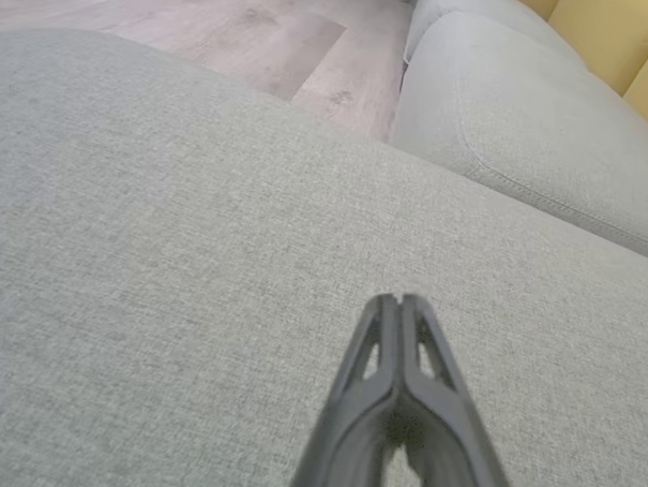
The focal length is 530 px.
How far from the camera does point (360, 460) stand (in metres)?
0.067

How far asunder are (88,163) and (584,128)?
27.40 inches

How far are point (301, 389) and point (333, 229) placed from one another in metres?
0.103

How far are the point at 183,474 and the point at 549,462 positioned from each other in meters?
0.131

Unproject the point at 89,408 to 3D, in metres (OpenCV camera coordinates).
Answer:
(-0.067, 0.047, 0.157)

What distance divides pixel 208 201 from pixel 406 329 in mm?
181

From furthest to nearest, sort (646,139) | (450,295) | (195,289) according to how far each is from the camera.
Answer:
(646,139), (450,295), (195,289)

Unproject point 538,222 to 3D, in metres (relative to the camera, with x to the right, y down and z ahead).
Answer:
(0.162, -0.016, 0.382)

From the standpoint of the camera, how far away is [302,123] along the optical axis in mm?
382

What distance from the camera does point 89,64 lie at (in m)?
0.348

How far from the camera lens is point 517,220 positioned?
0.365 meters

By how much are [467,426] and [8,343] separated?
0.149 meters

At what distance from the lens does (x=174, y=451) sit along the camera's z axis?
0.504 feet

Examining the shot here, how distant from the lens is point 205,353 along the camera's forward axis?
182 millimetres

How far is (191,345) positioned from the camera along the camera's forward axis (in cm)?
18.3

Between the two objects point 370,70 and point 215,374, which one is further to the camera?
point 370,70

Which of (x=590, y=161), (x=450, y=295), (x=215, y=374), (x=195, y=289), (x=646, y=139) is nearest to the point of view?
(x=215, y=374)

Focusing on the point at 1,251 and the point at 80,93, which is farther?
the point at 80,93

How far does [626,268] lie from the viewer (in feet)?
1.166

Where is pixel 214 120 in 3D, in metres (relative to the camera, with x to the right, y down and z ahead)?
(-0.064, -0.073, 0.330)

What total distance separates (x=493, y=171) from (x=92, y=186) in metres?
0.441

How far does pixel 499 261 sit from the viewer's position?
0.294 meters
